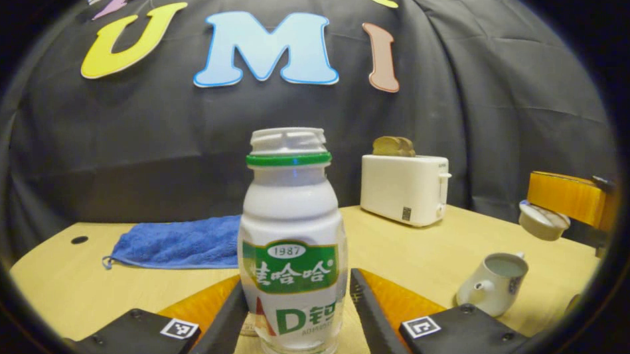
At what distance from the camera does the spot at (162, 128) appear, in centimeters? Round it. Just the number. 40
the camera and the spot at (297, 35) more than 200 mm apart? Yep
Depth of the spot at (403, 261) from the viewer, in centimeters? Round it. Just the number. 29
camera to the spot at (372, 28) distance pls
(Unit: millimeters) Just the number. 565
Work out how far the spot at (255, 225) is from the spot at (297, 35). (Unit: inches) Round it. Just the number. 24
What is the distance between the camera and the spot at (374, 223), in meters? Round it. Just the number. 0.48
